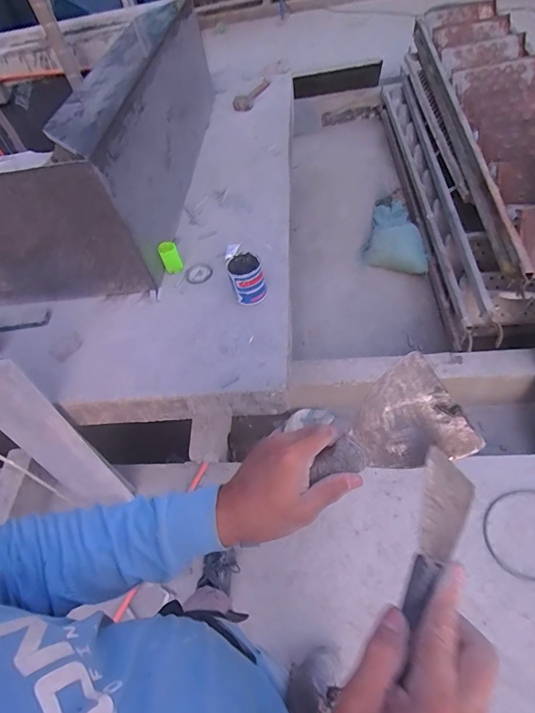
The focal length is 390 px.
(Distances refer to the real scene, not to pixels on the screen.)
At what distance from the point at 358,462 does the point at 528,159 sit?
6.317 feet

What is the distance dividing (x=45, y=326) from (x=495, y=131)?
2.084m

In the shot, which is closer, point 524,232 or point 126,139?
point 126,139

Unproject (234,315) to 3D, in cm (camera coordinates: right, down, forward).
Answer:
(-10.1, -12.4, 117.4)

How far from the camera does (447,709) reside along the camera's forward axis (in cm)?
20.4

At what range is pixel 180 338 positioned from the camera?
3.753 feet

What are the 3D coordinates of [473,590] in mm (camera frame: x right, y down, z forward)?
(628, 714, 1181)

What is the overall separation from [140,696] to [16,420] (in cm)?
108.7

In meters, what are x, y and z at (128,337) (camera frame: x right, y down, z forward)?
(-0.424, -0.057, 1.181)

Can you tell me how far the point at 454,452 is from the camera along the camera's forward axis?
0.326 m

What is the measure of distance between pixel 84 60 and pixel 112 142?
1.526 meters

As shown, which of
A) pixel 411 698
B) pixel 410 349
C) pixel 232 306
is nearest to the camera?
pixel 411 698

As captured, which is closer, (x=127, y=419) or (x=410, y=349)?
(x=127, y=419)

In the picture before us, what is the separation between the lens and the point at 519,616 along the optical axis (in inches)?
44.66

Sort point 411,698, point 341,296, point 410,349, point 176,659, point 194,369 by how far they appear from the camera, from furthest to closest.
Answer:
point 341,296 → point 410,349 → point 194,369 → point 176,659 → point 411,698

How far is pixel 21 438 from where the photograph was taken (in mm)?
1209

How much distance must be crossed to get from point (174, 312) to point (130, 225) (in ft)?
0.953

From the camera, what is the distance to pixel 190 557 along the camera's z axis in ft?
1.086

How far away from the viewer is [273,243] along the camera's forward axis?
138.4 centimetres

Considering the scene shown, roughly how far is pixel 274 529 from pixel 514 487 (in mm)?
1330

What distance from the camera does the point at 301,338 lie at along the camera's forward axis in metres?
2.112

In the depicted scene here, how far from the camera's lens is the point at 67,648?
0.730 ft
